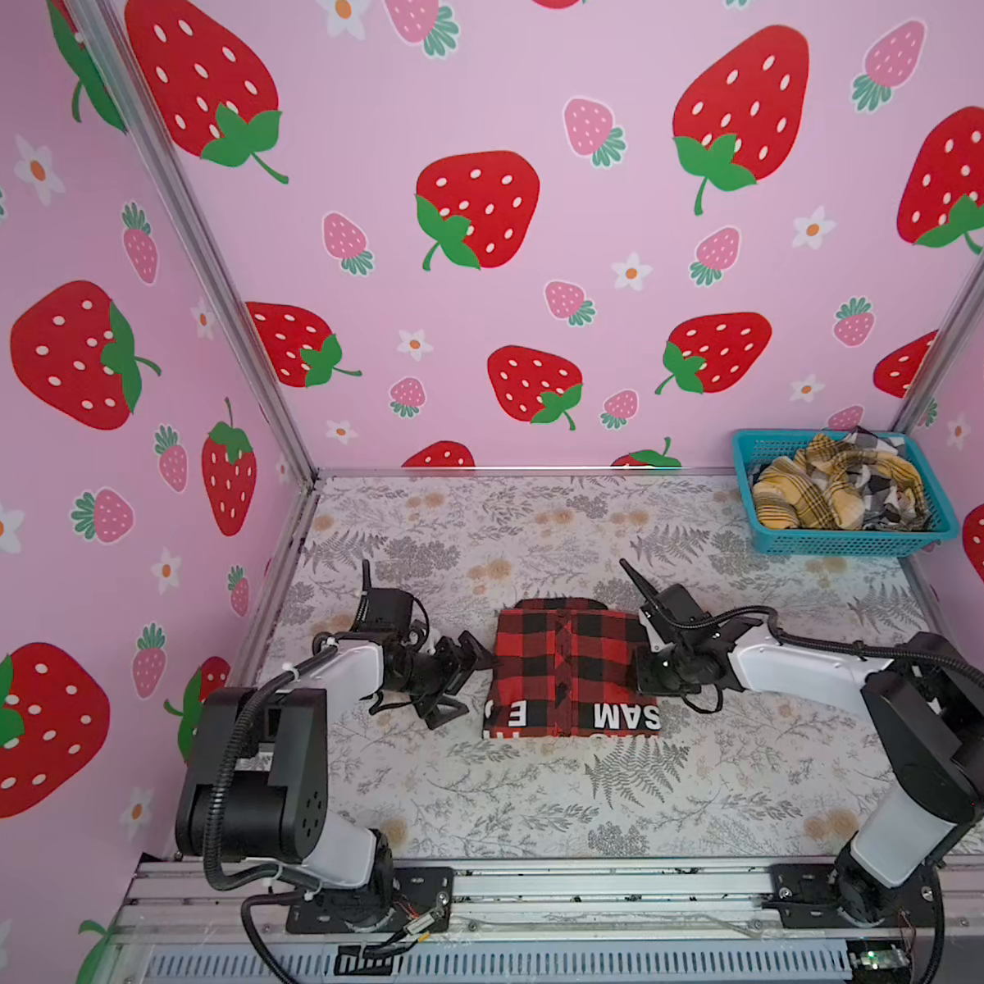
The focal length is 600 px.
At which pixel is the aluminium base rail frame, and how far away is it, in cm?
(490, 899), 76.5 cm
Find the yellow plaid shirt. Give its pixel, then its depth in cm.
(815, 489), 105.9 cm
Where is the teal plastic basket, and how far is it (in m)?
(808, 494), 1.058 m
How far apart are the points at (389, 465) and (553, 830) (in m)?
0.791
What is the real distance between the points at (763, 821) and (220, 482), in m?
0.959
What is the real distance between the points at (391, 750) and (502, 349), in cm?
68.8
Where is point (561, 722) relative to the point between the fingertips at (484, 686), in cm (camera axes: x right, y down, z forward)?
11.7, 3.9, -4.9
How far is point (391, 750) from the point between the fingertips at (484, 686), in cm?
16.1
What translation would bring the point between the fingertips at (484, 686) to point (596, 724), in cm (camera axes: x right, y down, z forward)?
16.7, 4.1, -4.8
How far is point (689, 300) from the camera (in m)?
0.988
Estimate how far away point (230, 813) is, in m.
0.398
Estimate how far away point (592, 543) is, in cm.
112.6
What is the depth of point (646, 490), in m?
1.207
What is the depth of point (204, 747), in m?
0.464
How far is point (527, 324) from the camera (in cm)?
101.9
